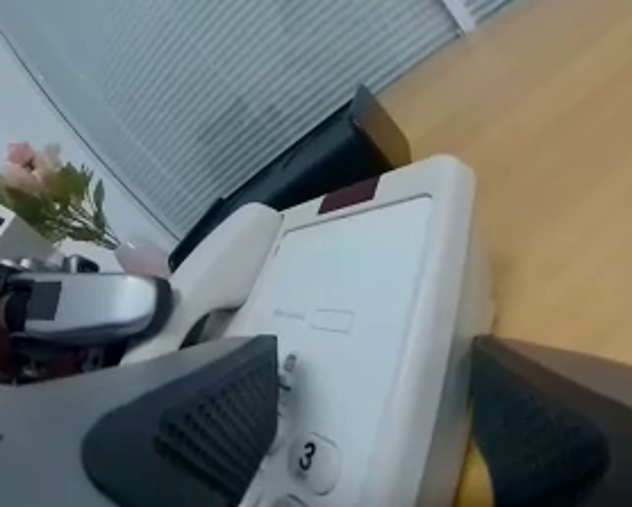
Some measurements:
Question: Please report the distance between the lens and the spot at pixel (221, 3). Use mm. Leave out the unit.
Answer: 665

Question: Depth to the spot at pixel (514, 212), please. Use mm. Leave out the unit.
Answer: 165

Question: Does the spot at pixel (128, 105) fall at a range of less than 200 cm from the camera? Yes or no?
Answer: yes

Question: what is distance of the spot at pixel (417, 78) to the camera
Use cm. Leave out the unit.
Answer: 57.2

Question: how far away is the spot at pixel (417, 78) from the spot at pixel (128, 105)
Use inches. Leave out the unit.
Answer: 32.4

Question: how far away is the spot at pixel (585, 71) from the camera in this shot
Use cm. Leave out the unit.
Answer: 19.3

